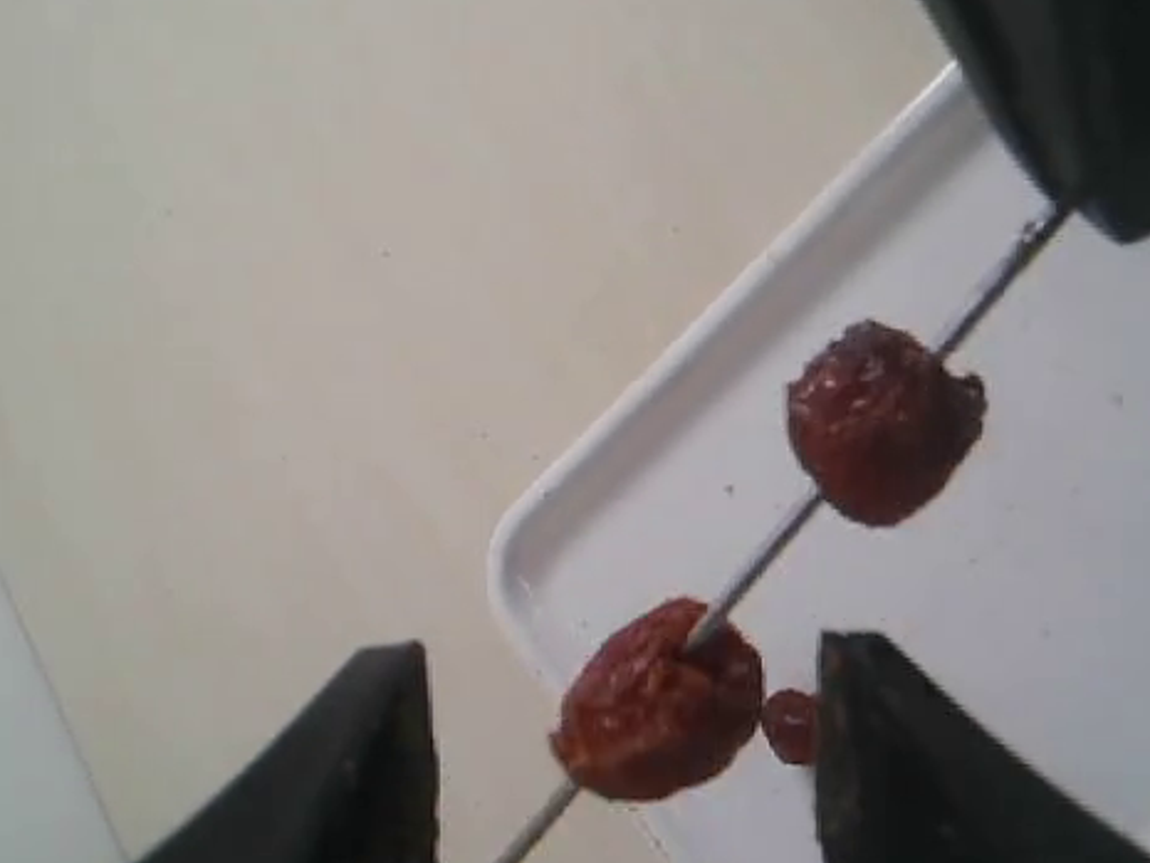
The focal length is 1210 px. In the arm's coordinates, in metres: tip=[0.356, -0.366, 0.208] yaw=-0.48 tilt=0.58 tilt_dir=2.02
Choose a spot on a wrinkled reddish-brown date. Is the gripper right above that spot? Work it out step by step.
Wrinkled reddish-brown date: pixel (654, 718)
Spot straight below the gripper: (1014, 509)
Gap right in the picture ≈ 0.008 m, after correcting for the viewing angle (in raw pixels, the point is left of the landing spot)
Gap up in the picture ≈ 0.006 m, after correcting for the viewing angle (in raw pixels, the point is below the landing spot)
Picture right, in the arm's axes = (cos(yaw), sin(yaw)) = (cos(-0.48), sin(-0.48)) = (0.887, -0.462)
Picture up, in the arm's axes = (-sin(yaw), cos(yaw)) = (0.462, 0.887)
Move = gap right × picture right + gap up × picture up = 0.008 × (0.887, -0.462) + 0.006 × (0.462, 0.887) = (0.010, 0.002) m
Goal = tip + move = (0.356, -0.366) + (0.010, 0.002) = (0.366, -0.364) m
Length of the move = √(0.010² + 0.002²) = 0.010 m
Lined up (within 0.02 m)? 0.010 < 0.02, so yes
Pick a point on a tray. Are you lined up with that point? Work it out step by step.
Tray: pixel (1143, 582)
Spot straight below the gripper: (1014, 509)
Gap right in the picture ≈ 0.030 m
Gap up in the picture ≈ -0.016 m
Picture right, in the arm's axes = (cos(yaw), sin(yaw)) = (cos(-0.48), sin(-0.48)) = (0.887, -0.462)
Picture up, in the arm's axes = (-sin(yaw), cos(yaw)) = (0.462, 0.887)
Move = gap right × picture right + gap up × picture up = 0.030 × (0.887, -0.462) + (-0.016) × (0.462, 0.887) = (0.019, -0.028) m
Goal = tip + move = (0.356, -0.366) + (0.019, -0.028) = (0.375, -0.394) m
Length of the move = √(0.019² + (-0.028)²) = 0.034 m
Lined up (within 0.02 m)? 0.034 ≥ 0.02, so no
